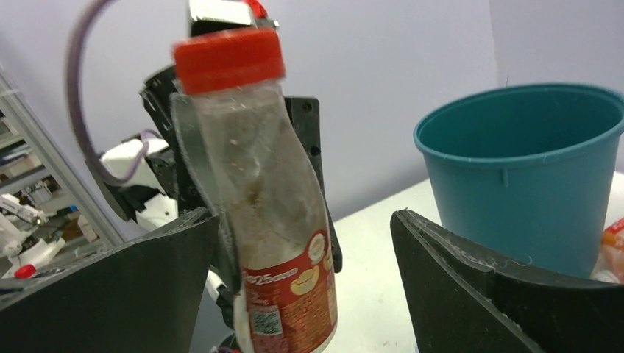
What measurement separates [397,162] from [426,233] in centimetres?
78.1

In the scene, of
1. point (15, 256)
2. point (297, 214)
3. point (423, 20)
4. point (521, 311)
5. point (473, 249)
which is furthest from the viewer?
point (15, 256)

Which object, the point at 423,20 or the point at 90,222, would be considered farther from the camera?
the point at 423,20

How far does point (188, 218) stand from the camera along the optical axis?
125mm

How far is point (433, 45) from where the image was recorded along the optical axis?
772mm

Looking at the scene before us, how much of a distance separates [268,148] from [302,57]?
0.63 metres

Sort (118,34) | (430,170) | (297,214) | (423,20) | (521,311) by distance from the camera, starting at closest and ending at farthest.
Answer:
1. (521,311)
2. (297,214)
3. (430,170)
4. (118,34)
5. (423,20)

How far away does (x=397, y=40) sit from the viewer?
0.75m

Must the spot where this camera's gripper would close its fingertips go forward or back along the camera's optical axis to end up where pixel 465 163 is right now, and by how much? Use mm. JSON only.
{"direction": "forward", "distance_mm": 222}

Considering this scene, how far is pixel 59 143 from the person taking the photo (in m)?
0.65

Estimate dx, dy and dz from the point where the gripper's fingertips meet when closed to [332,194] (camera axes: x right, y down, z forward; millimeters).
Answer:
(62, 31, 699)

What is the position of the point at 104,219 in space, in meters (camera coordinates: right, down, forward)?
(-0.456, 0.096, 0.701)

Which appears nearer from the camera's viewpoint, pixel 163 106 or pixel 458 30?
pixel 163 106

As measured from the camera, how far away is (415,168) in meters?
0.89

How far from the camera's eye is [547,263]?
1.356ft

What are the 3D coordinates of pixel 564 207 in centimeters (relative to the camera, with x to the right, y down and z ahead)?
(29.4, 3.7, 36.4)

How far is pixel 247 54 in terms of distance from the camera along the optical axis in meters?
0.12

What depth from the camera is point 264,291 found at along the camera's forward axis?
0.14m

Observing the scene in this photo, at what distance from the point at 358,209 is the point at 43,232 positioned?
1.30 m

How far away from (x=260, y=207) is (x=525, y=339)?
96 mm

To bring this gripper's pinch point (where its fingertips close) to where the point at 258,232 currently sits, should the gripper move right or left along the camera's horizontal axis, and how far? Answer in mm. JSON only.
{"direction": "left", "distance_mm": 18}

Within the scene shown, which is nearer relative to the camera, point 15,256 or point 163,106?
point 163,106

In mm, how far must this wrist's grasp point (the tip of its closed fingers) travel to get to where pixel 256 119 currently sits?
52

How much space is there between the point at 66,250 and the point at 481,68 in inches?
60.14

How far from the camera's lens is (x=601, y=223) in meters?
0.41

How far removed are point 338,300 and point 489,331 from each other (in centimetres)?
57.1

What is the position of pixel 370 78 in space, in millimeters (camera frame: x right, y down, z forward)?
(145, -233, 761)
